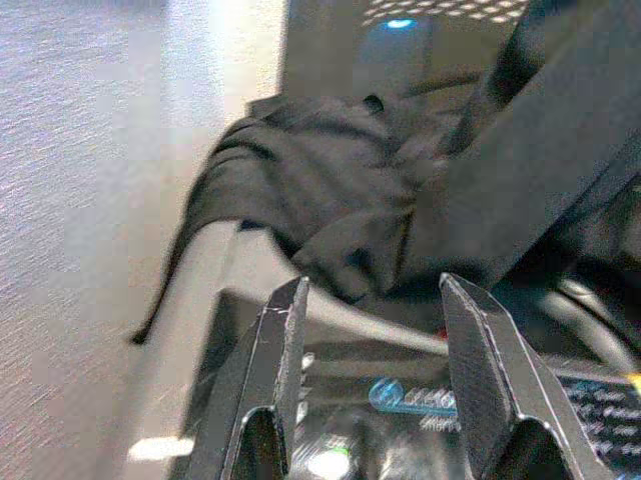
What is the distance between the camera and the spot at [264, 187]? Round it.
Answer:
approximately 0.28 m
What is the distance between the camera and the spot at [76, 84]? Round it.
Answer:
approximately 0.26 m
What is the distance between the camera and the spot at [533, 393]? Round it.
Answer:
approximately 0.07 m
